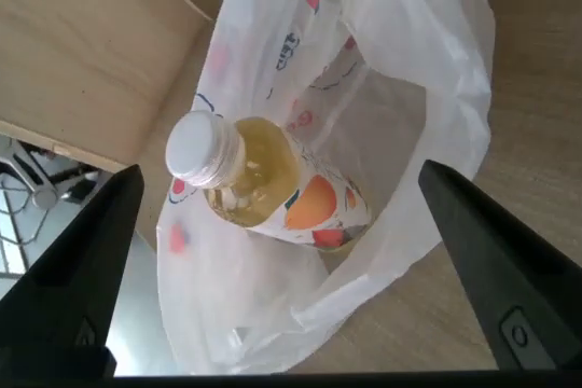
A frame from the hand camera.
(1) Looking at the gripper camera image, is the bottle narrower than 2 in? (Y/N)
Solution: N
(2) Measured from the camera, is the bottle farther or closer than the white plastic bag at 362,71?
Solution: closer
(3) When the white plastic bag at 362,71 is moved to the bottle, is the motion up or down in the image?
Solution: down
